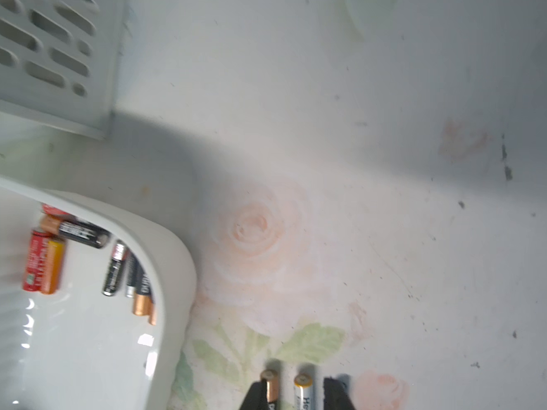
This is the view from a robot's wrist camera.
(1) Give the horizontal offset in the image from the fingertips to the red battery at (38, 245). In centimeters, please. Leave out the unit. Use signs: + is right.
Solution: -19.7
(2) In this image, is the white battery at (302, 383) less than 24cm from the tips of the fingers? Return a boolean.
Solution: true
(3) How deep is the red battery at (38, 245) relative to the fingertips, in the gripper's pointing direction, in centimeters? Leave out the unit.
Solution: 12.7
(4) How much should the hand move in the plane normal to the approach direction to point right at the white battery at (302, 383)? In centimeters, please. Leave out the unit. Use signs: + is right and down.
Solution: (1.1, 9.8)
